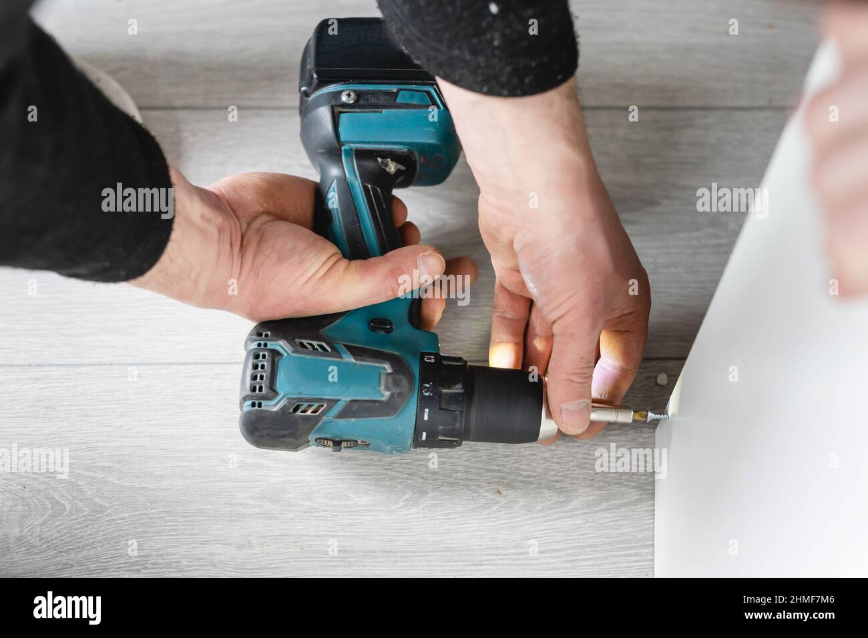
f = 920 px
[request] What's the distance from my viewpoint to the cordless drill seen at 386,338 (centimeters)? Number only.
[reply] 54.6
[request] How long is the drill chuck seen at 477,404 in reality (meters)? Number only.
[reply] 0.074
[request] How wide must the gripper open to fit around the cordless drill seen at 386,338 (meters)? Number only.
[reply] 0.167
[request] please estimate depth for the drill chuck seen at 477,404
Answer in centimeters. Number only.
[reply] 52.9
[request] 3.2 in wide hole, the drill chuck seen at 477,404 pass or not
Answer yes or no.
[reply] Yes
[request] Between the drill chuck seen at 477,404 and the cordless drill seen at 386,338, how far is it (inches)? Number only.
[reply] 2.7
